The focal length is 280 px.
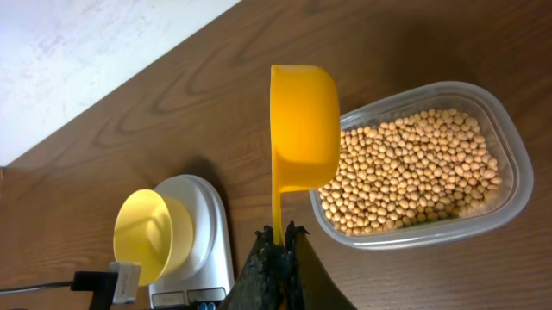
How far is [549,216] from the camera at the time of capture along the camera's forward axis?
22.6 centimetres

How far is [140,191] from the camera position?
360 millimetres

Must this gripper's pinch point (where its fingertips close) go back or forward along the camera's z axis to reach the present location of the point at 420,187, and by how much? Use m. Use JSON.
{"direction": "forward", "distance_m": 0.139}

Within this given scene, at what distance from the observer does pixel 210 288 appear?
1.168 feet

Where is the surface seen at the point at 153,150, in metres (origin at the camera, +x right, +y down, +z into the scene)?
(-0.214, -0.006, 0.501)

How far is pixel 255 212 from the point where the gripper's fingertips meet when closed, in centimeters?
27.8

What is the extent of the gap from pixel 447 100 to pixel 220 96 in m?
0.314

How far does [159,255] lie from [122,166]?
0.764 ft

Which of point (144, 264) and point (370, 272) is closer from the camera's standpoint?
point (370, 272)

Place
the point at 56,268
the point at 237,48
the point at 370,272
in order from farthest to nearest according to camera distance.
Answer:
the point at 56,268
the point at 237,48
the point at 370,272

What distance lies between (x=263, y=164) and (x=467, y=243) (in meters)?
0.236

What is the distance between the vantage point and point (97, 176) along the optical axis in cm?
58.0

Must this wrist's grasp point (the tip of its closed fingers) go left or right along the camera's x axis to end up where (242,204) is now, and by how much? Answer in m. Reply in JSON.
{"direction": "left", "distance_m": 0.041}

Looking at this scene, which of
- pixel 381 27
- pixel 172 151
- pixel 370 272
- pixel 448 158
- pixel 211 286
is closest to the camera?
pixel 448 158

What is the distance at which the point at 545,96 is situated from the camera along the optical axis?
0.793 ft

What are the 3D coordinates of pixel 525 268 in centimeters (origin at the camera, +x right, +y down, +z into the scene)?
(20.7, 9.4, 22.8)

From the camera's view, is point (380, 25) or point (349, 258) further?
point (380, 25)

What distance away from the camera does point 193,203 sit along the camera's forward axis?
0.373 metres

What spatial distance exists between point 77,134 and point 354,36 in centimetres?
65.5

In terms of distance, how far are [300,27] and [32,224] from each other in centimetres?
79.3

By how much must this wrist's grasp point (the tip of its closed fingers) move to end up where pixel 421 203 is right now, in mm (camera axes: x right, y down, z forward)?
(122, 7, 135)

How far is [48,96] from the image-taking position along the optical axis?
1.942 ft

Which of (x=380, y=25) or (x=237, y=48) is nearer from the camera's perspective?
(x=380, y=25)

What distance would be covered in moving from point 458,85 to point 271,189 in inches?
9.10

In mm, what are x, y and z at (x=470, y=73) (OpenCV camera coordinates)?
(195, -79, 274)

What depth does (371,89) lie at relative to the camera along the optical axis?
12.63 inches

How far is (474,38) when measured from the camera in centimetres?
27.7
